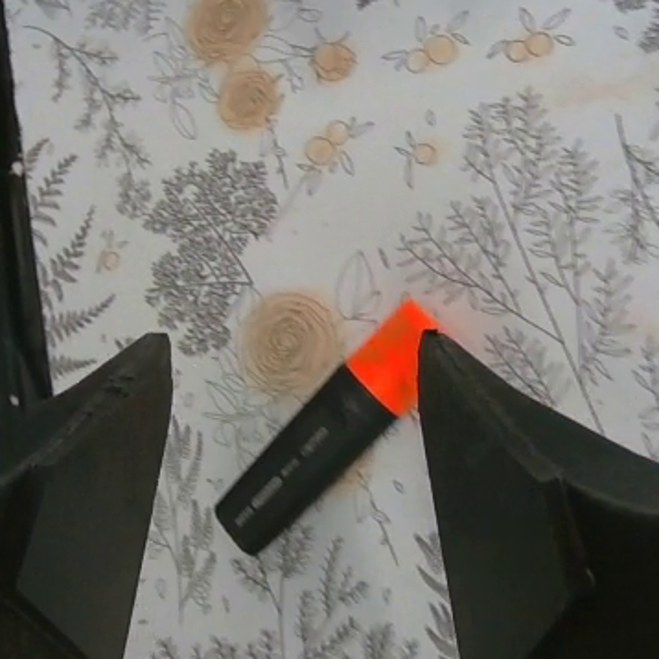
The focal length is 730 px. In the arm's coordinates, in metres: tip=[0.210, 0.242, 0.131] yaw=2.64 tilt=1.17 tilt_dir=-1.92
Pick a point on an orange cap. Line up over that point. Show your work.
Orange cap: pixel (383, 365)
Where the gripper would land: (396, 394)
Error right in the picture ≈ -0.004 m
Error up in the picture ≈ 0.011 m
Picture right, in the arm's axes = (cos(yaw), sin(yaw)) = (cos(2.64), sin(2.64)) = (-0.877, 0.481)
Picture up, in the arm's axes = (-sin(yaw), cos(yaw)) = (-0.481, -0.877)
Move = error right * picture right + error up * picture up = -0.004 * (-0.877, 0.481) + 0.011 * (-0.481, -0.877) = (-0.002, -0.012) m
New position = tip + move = (0.210, 0.242) + (-0.002, -0.012) = (0.208, 0.230) m
Length of the move = sqrt((-0.002)^2 + (-0.012)^2) = 0.012 m
Already lined up (within 0.02 m)? 0.012 < 0.02, so yes
